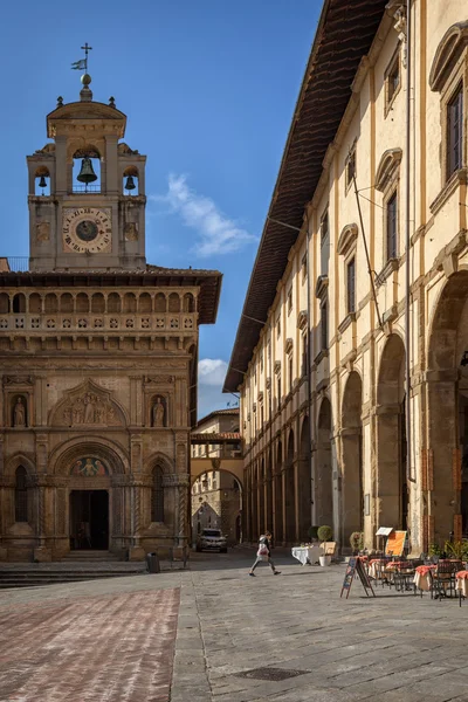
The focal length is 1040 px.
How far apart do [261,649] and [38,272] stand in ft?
104

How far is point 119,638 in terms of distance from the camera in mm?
14500

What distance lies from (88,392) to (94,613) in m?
23.0

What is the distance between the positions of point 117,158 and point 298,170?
13.0 m

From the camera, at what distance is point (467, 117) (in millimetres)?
17875

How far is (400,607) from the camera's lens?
15984 millimetres

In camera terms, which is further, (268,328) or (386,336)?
(268,328)

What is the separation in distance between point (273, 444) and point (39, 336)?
1659 cm

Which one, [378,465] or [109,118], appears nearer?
[378,465]

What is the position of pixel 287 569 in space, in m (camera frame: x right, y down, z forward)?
(1.56, 6.38, 30.52)

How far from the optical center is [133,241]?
45.3 m

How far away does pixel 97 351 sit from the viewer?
138 feet

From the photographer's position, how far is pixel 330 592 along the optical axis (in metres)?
20.2

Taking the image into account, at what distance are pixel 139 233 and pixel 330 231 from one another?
45.2 ft

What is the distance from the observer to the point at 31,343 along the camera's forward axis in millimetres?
41906

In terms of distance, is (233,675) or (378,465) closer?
(233,675)

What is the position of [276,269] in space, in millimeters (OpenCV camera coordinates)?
(1962, -3737, 47969)

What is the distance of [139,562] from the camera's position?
39656 mm

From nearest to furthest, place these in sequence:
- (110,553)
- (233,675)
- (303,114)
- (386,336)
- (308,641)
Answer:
(233,675) → (308,641) → (386,336) → (303,114) → (110,553)

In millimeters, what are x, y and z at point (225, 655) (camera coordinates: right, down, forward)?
(-99, 3447, 11805)

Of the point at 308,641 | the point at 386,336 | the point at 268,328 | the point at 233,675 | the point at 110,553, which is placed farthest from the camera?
the point at 268,328

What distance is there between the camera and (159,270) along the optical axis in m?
42.5

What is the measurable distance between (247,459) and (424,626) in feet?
194
